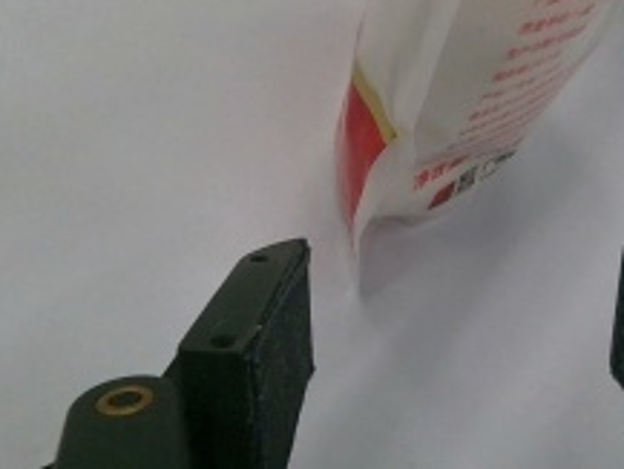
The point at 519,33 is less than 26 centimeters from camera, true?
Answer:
yes
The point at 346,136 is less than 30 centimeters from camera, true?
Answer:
yes
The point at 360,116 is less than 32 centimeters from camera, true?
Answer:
yes
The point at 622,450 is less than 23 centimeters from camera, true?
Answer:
yes
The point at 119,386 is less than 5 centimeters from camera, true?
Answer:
no
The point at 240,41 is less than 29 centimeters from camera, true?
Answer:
yes
